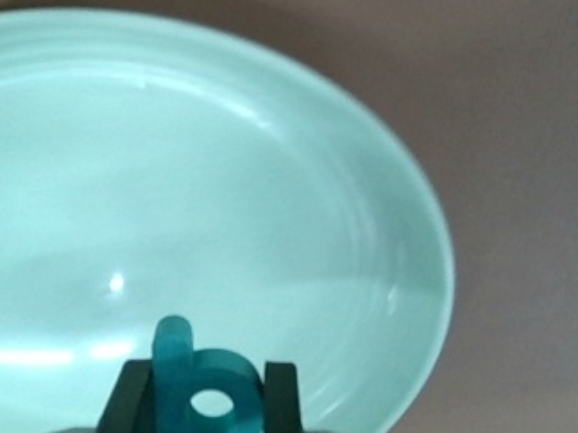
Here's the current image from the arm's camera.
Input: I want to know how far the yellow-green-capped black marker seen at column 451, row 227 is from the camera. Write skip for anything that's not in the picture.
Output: skip
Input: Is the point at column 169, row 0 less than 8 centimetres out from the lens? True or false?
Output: false
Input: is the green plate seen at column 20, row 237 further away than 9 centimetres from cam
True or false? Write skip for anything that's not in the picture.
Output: true
